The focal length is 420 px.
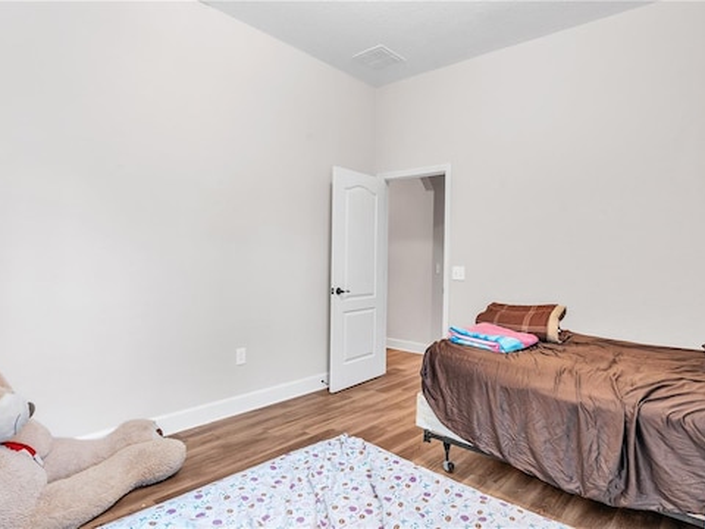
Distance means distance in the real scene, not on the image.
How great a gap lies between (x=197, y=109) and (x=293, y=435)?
2.36 metres

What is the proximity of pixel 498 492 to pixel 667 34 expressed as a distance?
3078mm

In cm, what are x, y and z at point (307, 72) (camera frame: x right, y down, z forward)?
(-38, -169, 375)

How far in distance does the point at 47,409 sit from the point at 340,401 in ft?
6.40

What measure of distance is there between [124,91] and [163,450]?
213cm

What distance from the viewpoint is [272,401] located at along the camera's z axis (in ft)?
11.6

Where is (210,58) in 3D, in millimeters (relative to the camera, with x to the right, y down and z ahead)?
(-1008, -1489, 3123)

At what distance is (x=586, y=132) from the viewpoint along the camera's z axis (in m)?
3.00

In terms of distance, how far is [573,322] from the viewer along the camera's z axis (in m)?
3.06

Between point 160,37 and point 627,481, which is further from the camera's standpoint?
point 160,37

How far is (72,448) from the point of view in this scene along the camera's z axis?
2.34 meters

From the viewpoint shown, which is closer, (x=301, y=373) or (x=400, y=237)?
(x=301, y=373)

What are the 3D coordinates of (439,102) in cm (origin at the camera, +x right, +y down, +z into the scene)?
(83, -152, 387)

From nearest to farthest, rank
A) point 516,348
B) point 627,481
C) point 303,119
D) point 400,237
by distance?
point 627,481, point 516,348, point 303,119, point 400,237

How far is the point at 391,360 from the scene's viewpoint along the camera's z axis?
16.2 ft

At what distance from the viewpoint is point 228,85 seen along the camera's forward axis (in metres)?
3.23

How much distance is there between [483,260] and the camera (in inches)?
141

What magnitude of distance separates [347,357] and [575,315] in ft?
6.58

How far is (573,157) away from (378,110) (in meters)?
2.11

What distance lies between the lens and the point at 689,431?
4.99 ft

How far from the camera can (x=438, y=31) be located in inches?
126

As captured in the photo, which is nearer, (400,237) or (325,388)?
(325,388)

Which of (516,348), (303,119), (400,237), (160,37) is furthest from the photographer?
(400,237)
